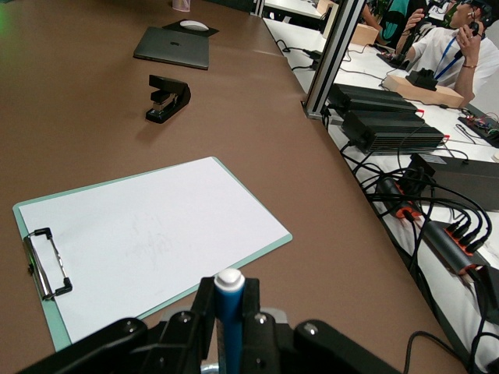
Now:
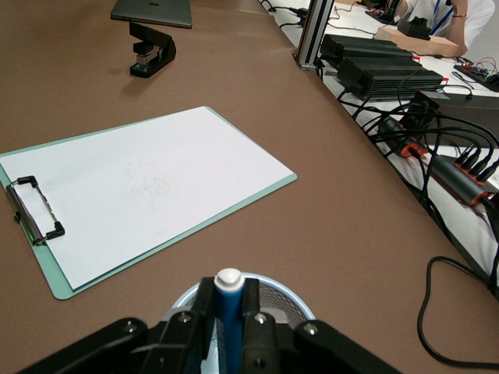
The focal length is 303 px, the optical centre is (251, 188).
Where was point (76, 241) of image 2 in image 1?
[81, 299]
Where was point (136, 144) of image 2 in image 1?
[145, 196]
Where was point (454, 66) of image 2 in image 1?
[459, 118]
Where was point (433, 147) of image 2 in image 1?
[426, 211]
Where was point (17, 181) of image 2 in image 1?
[34, 233]
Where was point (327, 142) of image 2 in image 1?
[325, 200]
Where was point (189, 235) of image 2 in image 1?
[185, 296]
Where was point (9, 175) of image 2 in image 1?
[28, 226]
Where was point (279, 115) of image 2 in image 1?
[282, 169]
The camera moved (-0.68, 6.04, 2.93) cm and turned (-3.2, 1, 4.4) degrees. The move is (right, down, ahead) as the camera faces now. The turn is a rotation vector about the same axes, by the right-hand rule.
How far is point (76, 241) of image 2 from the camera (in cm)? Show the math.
Same point in image 1: (81, 299)
Lens distortion: small
Without the rotation = (81, 299) rotated by (3.2, -1, -4.4) degrees = (86, 294)
Parallax in y = 294 − 241 = 53 px
Pixels from centre = 294 − 188 = 106 px
Depth = (focal length × move down − pixels from centre × move ahead) ÷ parallax = (303 × 6.04 − 106 × 2.93) ÷ 53 = (1830.12 − 310.58) ÷ 53 = 1519.54 ÷ 53 = 28.7 cm
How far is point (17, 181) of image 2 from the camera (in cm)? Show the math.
Same point in image 1: (34, 233)
Lens distortion: small
Without the rotation = (34, 233) rotated by (3.2, -1, -4.4) degrees = (31, 233)
Parallax in y = 233 − 181 = 52 px
Pixels from centre = 233 − 188 = 45 px
Depth = (focal length × move down − pixels from centre × move ahead) ÷ parallax = (303 × 6.04 − 45 × 2.93) ÷ 52 = (1830.12 − 131.85) ÷ 52 = 1698.27 ÷ 52 = 32.7 cm
